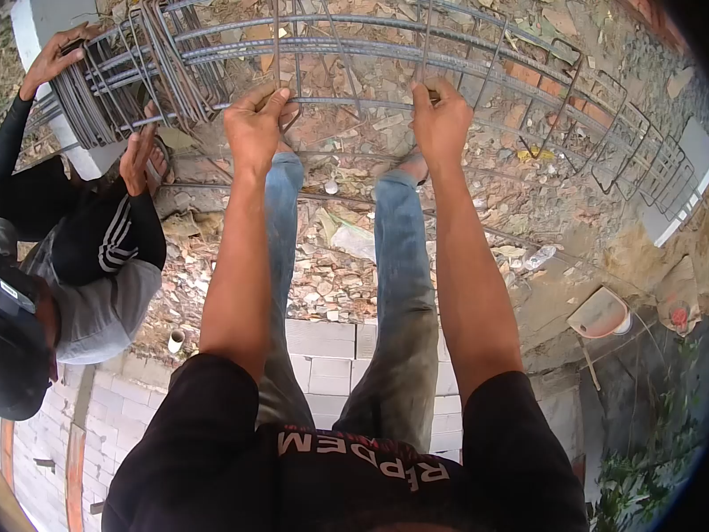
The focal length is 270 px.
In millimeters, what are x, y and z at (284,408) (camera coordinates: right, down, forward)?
(-107, 229, 384)

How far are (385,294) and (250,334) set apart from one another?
32.6cm

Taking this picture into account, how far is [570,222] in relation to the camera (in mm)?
846

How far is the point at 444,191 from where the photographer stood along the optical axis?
32.0 centimetres

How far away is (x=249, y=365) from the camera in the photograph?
0.295m

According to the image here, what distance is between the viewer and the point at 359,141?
0.663 meters

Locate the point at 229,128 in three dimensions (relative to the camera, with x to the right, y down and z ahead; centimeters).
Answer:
(-15.3, -17.4, 28.5)

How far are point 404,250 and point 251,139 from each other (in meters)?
0.403

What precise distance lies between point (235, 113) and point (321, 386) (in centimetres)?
121.3

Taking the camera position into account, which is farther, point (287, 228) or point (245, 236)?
point (287, 228)

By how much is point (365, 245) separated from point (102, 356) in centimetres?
87.0

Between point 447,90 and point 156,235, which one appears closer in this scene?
point 447,90

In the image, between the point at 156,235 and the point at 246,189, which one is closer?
the point at 246,189

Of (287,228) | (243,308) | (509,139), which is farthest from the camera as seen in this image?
(509,139)

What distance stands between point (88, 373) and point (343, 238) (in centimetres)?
315.5

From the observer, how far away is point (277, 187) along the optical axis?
56.9cm

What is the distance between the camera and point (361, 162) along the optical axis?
28.34 inches

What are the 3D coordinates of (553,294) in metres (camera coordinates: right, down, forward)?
(1.098, 0.159, 1.202)

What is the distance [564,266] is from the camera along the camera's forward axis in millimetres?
1034

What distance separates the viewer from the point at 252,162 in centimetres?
29.2

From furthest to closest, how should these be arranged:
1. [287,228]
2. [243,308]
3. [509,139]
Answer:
[509,139], [287,228], [243,308]

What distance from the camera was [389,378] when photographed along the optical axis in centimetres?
44.1

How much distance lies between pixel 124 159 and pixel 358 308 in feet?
3.802
